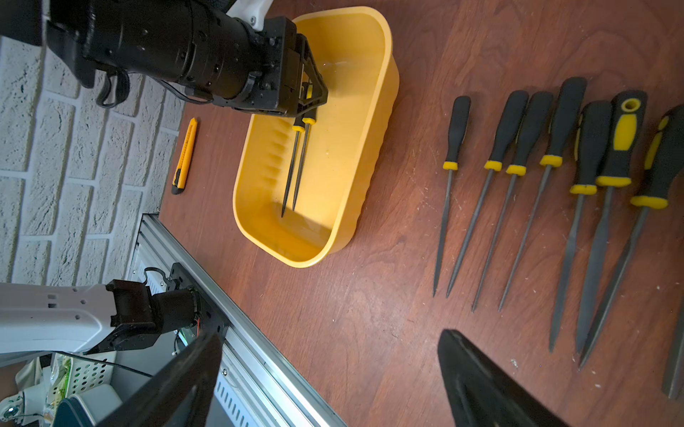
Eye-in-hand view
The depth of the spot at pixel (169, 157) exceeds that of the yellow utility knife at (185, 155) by 4.4 inches.
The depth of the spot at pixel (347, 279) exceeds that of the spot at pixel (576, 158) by 4.2 inches.
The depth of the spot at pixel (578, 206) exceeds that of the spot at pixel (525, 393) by 4.3 inches.
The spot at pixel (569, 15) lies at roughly 7.4 inches from the camera.
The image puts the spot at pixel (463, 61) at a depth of 9.0 inches.
